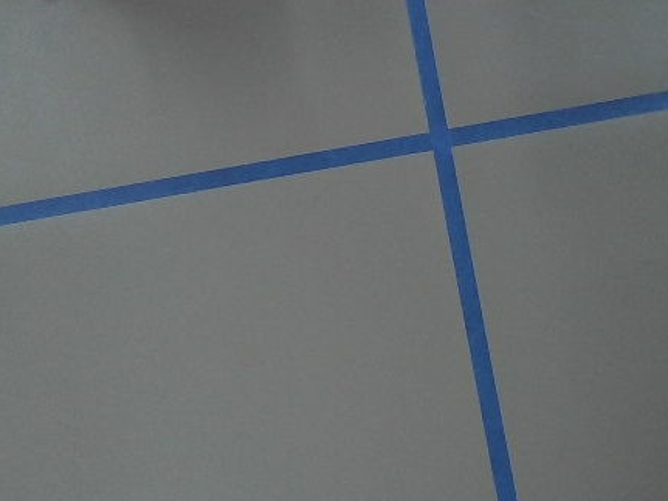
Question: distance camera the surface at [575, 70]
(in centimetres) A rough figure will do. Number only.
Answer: 39

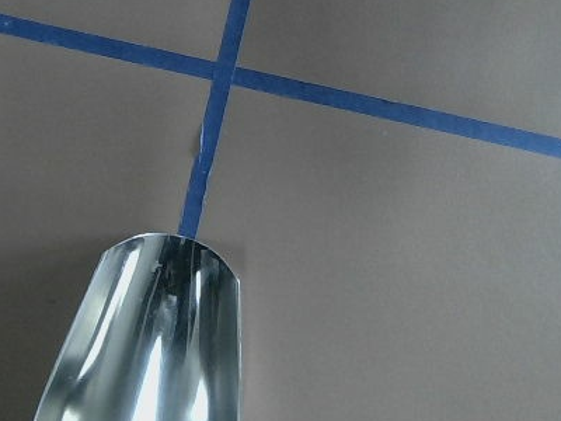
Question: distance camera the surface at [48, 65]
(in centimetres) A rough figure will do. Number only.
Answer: 33

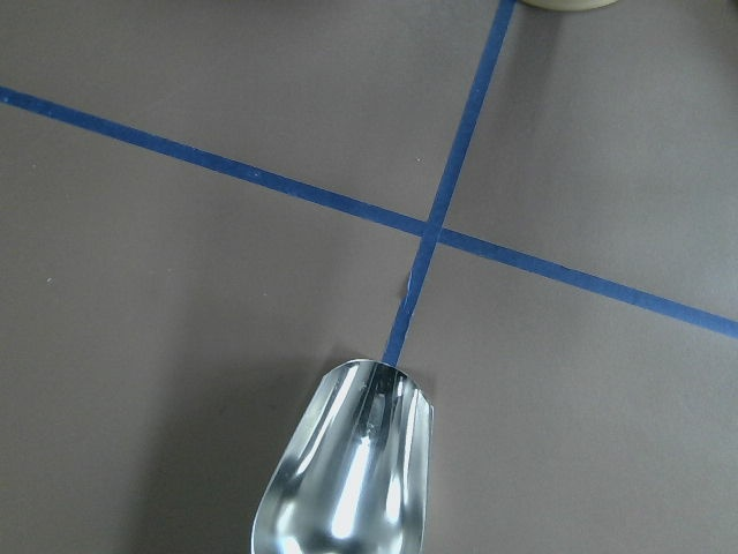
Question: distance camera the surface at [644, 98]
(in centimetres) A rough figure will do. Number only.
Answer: 34

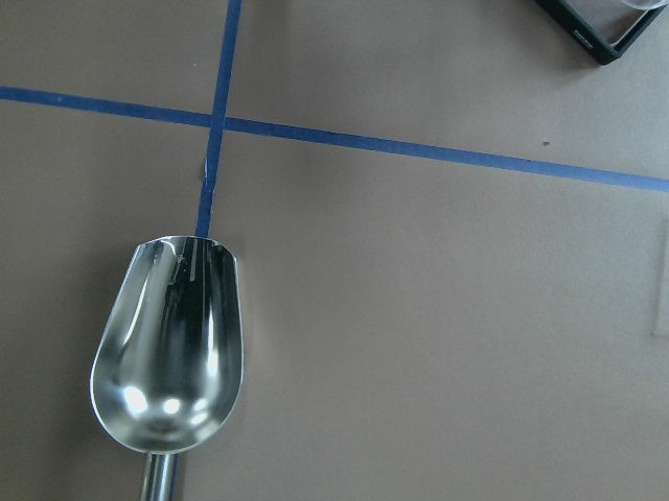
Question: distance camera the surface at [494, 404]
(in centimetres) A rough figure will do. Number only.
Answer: 37

